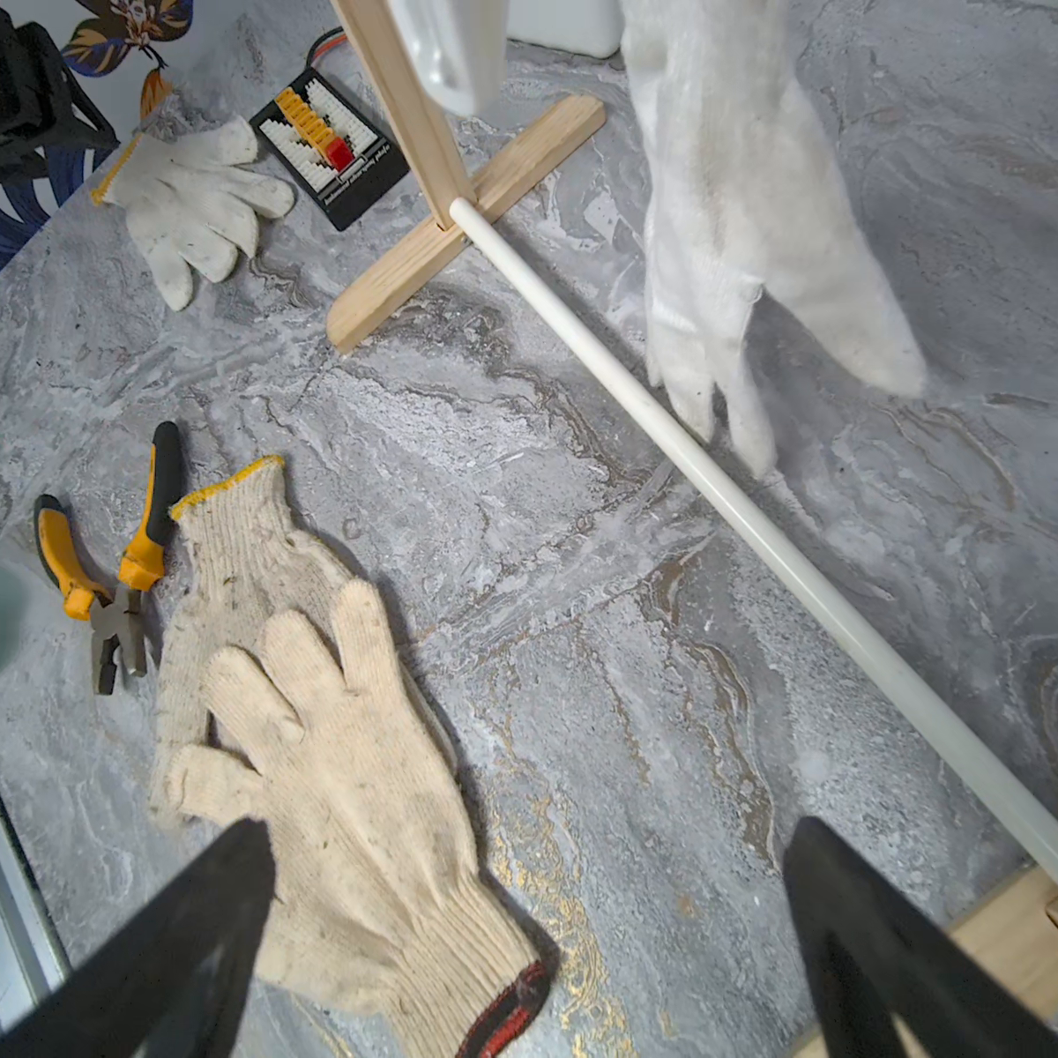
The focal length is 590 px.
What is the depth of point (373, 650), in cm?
30.2
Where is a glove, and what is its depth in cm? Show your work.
Position in the image: (189, 200)
Edges: (133, 241), (257, 152)
Size in the image = √((257 − 133)² + (241 − 152)²) = 153 px
Physical size ≈ 12.3 cm
Distance = focal length × physical size / size in the image = 590 × 12.3 / 153 = 47.4 cm
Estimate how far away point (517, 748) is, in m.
0.278
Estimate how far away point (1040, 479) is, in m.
0.254
